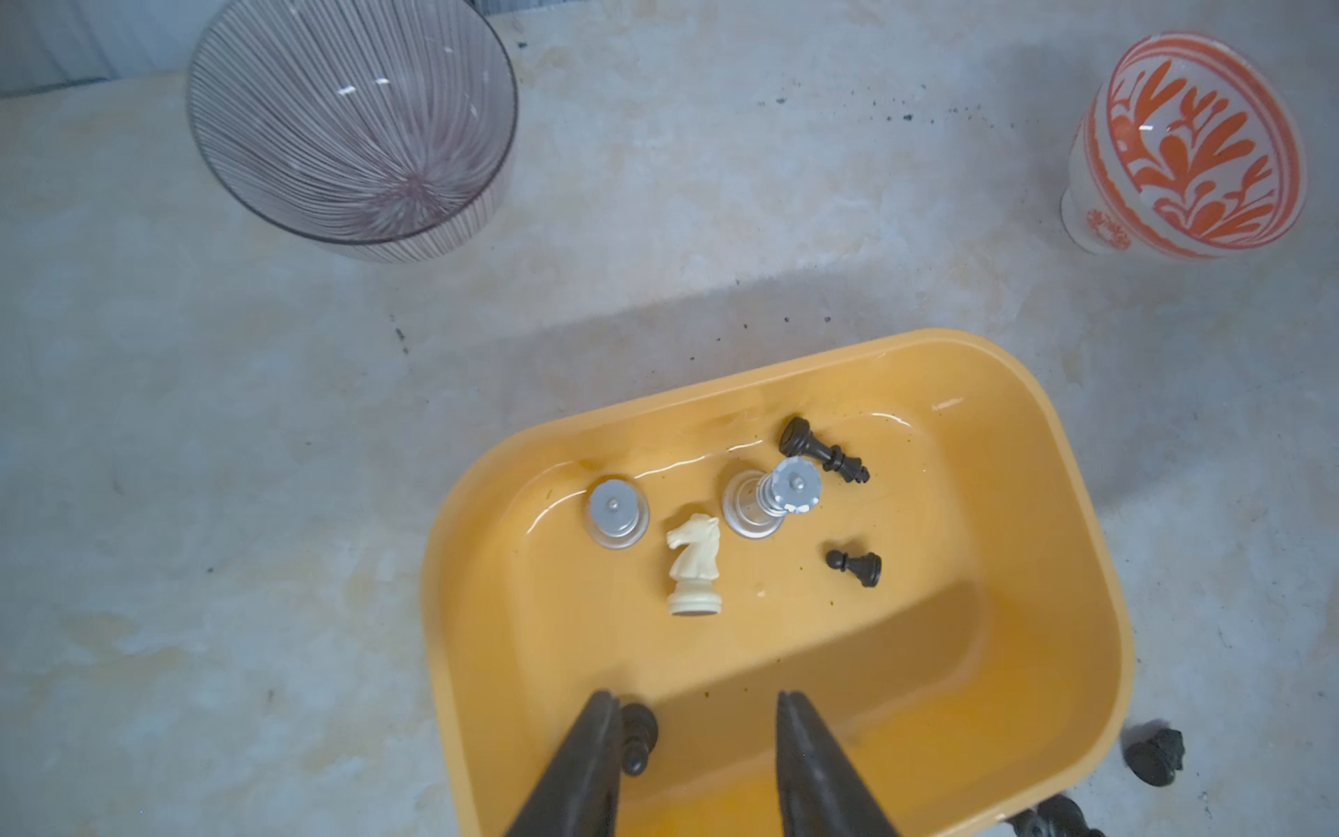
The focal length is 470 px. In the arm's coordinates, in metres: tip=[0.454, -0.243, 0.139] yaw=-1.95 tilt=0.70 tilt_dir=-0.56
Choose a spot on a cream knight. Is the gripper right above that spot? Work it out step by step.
Cream knight: at (695, 561)
Where the gripper would land: (643, 618)
Error right in the picture ~ 0.022 m
Error up in the picture ~ 0.023 m
Picture right, in the arm's axes = (cos(yaw), sin(yaw)) = (cos(-1.95), sin(-1.95)) = (-0.370, -0.929)
Picture up, in the arm's axes = (-sin(yaw), cos(yaw)) = (0.929, -0.370)
Move = error right * picture right + error up * picture up = 0.022 * (-0.370, -0.929) + 0.023 * (0.929, -0.370) = (0.013, -0.029) m
New position = tip + move = (0.454, -0.243) + (0.013, -0.029) = (0.467, -0.272) m
Distance to move = sqrt(0.013**2 + (-0.029)**2) = 0.032 m
Lined up (within 0.02 m)? 0.032 >= 0.02, so no
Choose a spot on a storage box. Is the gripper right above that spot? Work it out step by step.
Storage box: at (1042, 506)
Where the gripper would land: (643, 618)
Error right in the picture ~ 0.162 m
Error up in the picture ~ 0.044 m
Picture right, in the arm's axes = (cos(yaw), sin(yaw)) = (cos(-1.95), sin(-1.95)) = (-0.370, -0.929)
Picture up, in the arm's axes = (-sin(yaw), cos(yaw)) = (0.929, -0.370)
Move = error right * picture right + error up * picture up = 0.162 * (-0.370, -0.929) + 0.044 * (0.929, -0.370) = (-0.019, -0.167) m
New position = tip + move = (0.454, -0.243) + (-0.019, -0.167) = (0.435, -0.410) m
Distance to move = sqrt((-0.019)**2 + (-0.167)**2) = 0.168 m
Lined up (within 0.02 m)? 0.168 >= 0.02, so no
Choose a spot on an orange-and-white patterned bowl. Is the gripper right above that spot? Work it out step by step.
Orange-and-white patterned bowl: at (1190, 145)
Where the gripper would land: (643, 618)
Error right in the picture ~ 0.296 m
Error up in the picture ~ 0.232 m
Picture right, in the arm's axes = (cos(yaw), sin(yaw)) = (cos(-1.95), sin(-1.95)) = (-0.370, -0.929)
Picture up, in the arm's axes = (-sin(yaw), cos(yaw)) = (0.929, -0.370)
Move = error right * picture right + error up * picture up = 0.296 * (-0.370, -0.929) + 0.232 * (0.929, -0.370) = (0.106, -0.361) m
New position = tip + move = (0.454, -0.243) + (0.106, -0.361) = (0.560, -0.604) m
Distance to move = sqrt(0.106**2 + (-0.361)**2) = 0.376 m
Lined up (within 0.02 m)? 0.376 >= 0.02, so no
